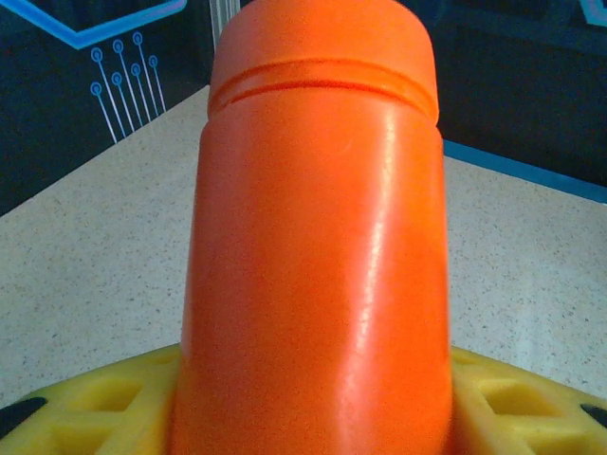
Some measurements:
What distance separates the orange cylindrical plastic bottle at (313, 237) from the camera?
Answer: 5.6 cm.
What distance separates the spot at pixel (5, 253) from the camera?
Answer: 40.3 cm.
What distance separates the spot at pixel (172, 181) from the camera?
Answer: 50.4 cm.
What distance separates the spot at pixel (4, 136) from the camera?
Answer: 41.4 cm.
